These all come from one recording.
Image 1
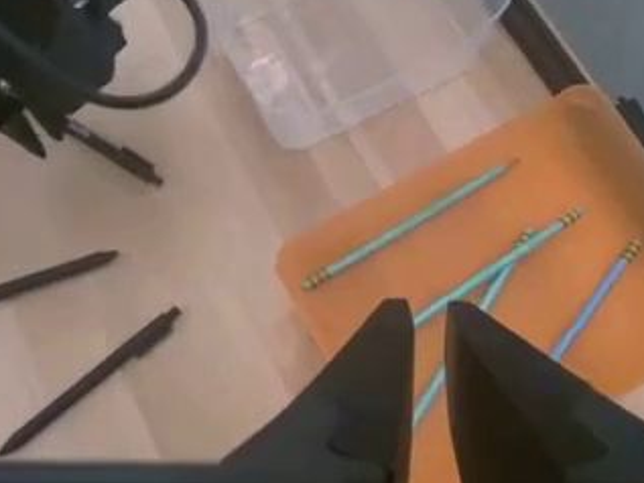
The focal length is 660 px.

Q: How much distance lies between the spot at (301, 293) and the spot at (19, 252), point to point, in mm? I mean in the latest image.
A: 204 mm
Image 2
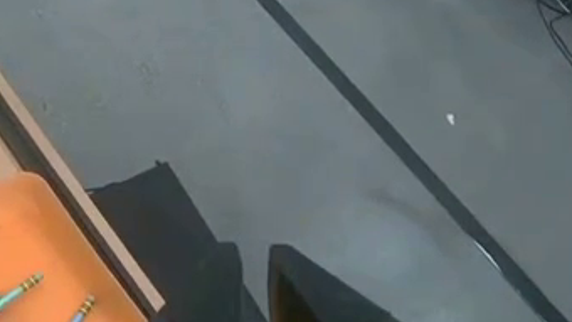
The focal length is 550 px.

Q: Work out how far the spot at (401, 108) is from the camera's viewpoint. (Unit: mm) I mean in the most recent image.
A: 1958 mm
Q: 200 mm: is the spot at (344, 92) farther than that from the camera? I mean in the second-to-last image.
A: yes
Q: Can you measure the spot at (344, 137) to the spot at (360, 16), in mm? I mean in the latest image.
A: 556 mm
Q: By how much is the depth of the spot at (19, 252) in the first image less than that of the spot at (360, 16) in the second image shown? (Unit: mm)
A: 1618 mm
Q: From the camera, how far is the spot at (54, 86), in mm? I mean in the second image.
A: 1457 mm
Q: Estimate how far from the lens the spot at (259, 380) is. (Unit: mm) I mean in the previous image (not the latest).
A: 453 mm
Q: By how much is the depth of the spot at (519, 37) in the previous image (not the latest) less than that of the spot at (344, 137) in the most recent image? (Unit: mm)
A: 1280 mm
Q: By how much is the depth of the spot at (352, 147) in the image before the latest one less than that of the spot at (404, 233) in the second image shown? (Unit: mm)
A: 1217 mm
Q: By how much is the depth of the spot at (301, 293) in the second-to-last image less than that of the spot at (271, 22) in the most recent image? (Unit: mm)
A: 1441 mm
